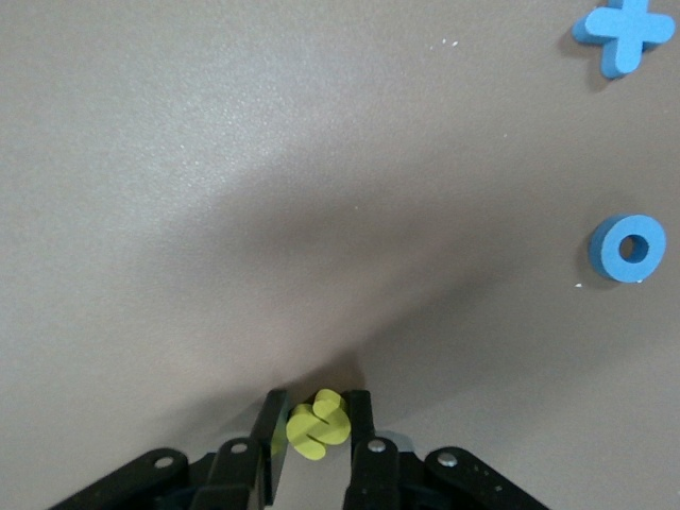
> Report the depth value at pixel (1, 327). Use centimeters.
14.3
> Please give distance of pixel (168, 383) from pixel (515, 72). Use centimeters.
16.6
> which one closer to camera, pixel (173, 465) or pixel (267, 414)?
pixel (173, 465)
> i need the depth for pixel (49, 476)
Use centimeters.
15.4
